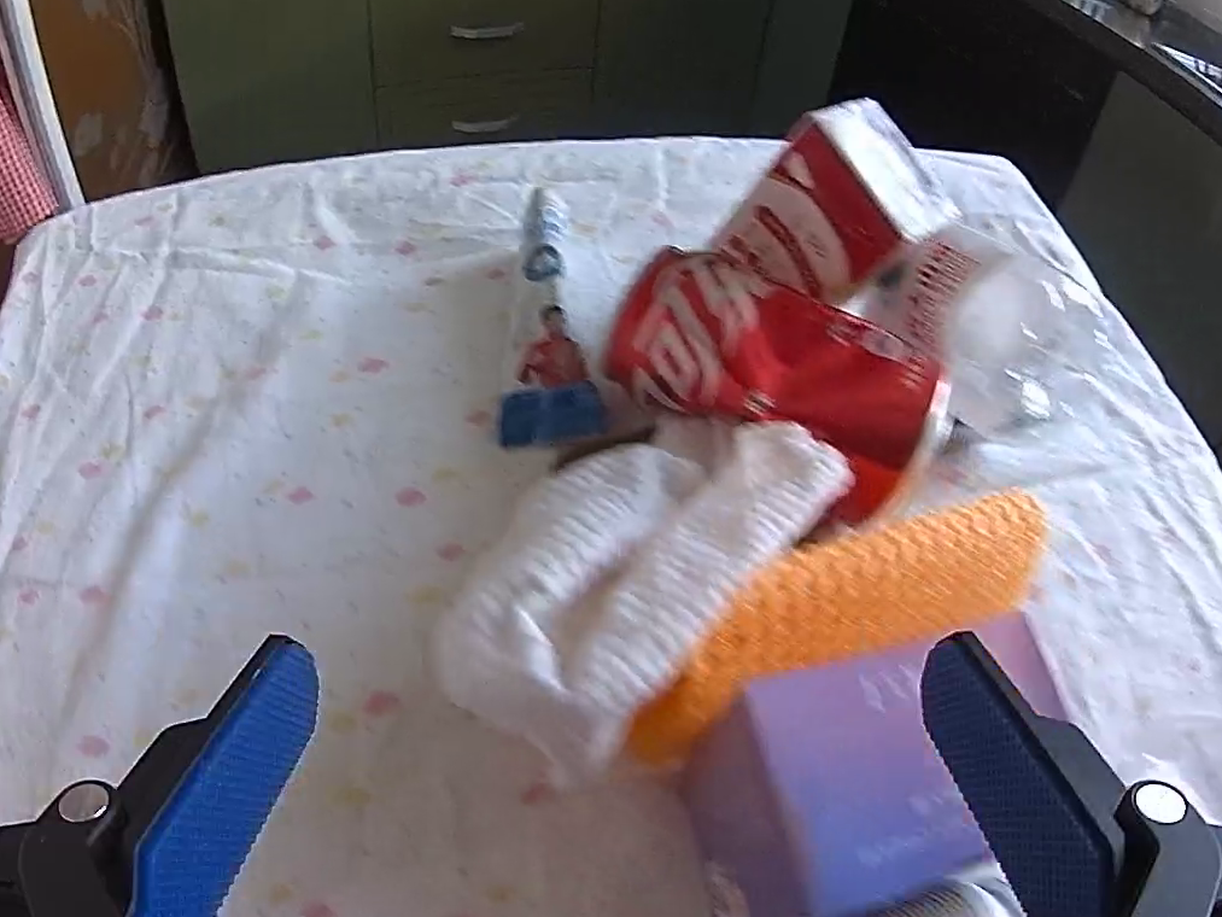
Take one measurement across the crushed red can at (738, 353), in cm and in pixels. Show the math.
True size ≈ 10.8 cm
Edge pixels: (631, 289), (925, 464)
Apparent size = √((925 − 631)² + (464 − 289)²) = 342 px
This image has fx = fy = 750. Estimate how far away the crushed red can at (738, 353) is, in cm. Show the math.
Depth = focal length × true size / apparent size = 750 × 10.8 / 342 = 23.7 cm
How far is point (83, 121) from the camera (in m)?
0.768
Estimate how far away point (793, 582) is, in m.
0.174
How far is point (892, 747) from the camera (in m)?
0.133
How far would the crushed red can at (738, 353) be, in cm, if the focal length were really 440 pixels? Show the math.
Depth = focal length × true size / apparent size = 440 × 10.8 / 342 = 13.9 cm
